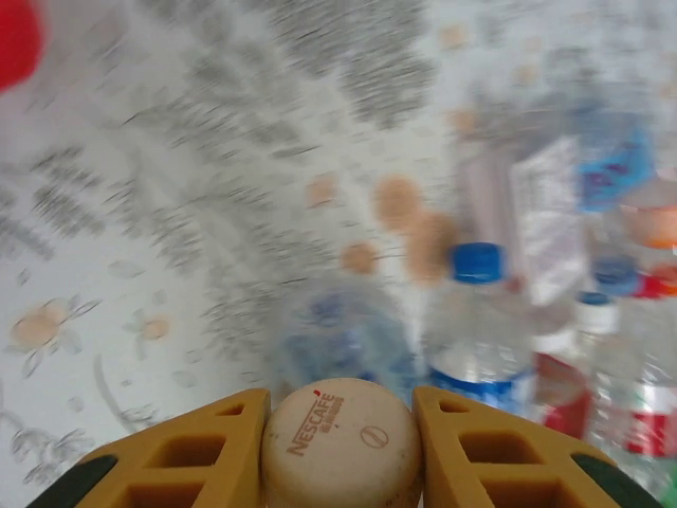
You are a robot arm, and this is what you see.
larger camera distance point [600, 358] or point [492, 382]	point [600, 358]
which farther point [160, 254] vs point [661, 242]	point [661, 242]
farther from lens, point [311, 177] or point [52, 313]	point [311, 177]
point [404, 69] z distance from camera	22.0 centimeters
distance from point [311, 177] to point [404, 69]	7.9 centimeters
